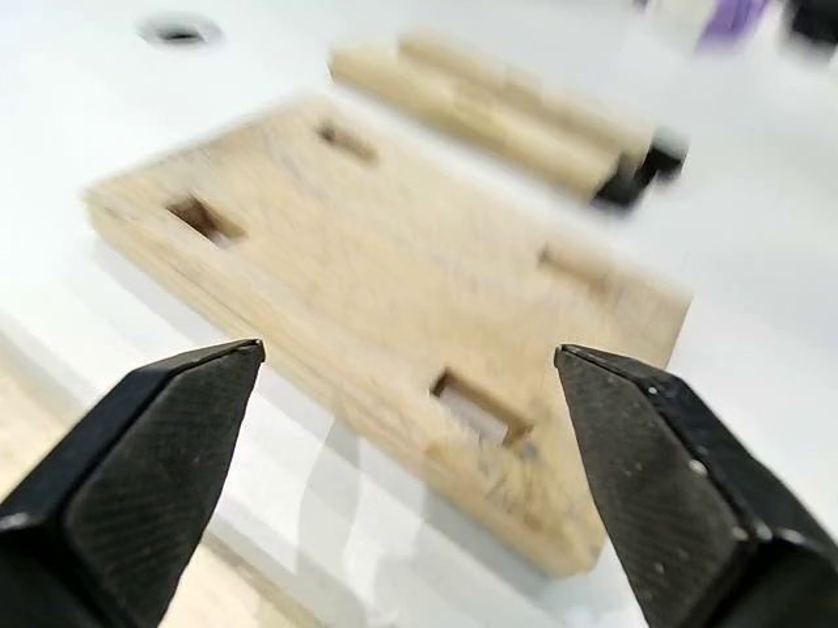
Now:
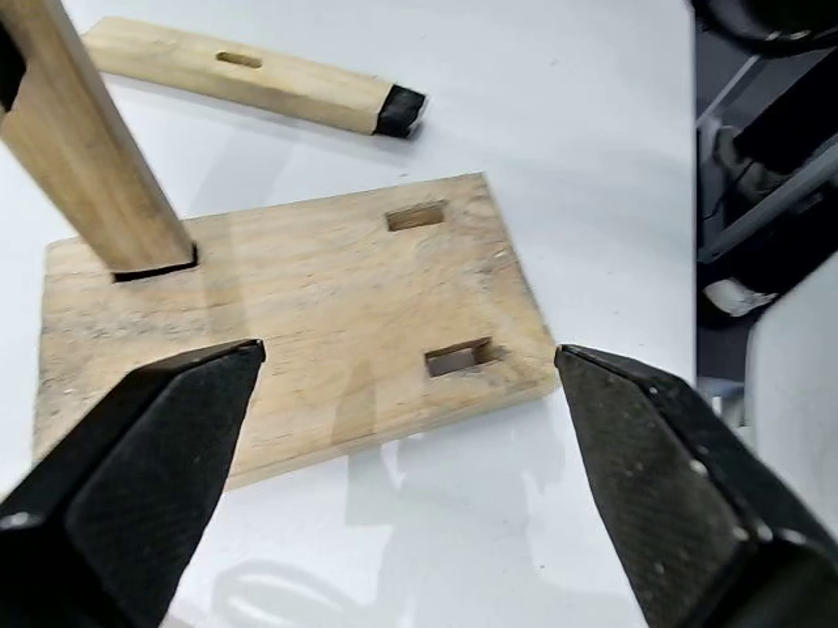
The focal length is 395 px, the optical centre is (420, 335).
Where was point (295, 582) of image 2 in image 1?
out of view
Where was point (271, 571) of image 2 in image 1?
out of view
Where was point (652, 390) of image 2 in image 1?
on the gripper
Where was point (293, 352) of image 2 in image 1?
[480, 377]
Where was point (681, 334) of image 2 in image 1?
out of view
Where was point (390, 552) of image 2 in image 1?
out of view
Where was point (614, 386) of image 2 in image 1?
on the gripper
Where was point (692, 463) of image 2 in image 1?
on the gripper
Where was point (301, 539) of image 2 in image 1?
out of view
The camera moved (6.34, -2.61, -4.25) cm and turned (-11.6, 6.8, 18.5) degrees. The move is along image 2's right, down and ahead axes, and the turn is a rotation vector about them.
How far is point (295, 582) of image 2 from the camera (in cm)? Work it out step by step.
Same point in image 1: out of view, so can't triangulate
Depth by eye ≈ 17.6 cm
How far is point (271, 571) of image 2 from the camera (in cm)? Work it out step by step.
Same point in image 1: out of view, so can't triangulate
Depth by eye ≈ 17.7 cm
